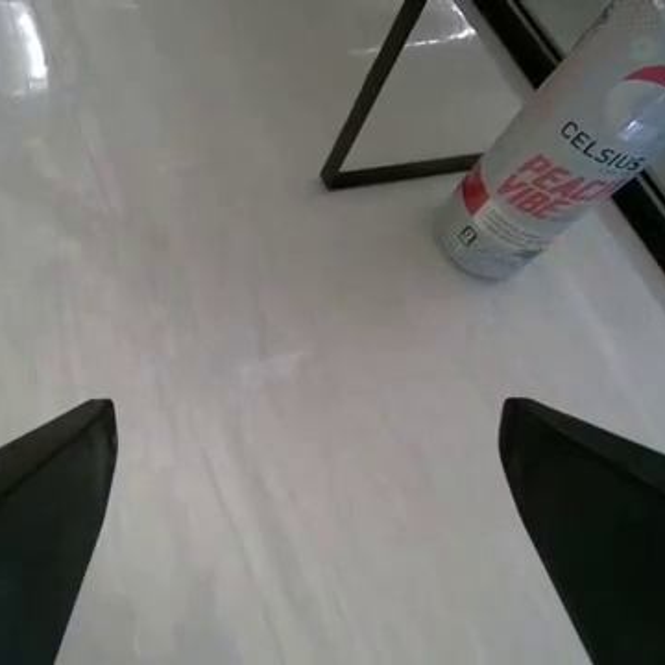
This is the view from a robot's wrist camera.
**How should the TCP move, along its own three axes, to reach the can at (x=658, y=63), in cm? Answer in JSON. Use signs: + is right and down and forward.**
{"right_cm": 13.1, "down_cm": -7.1, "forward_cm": 13.5}

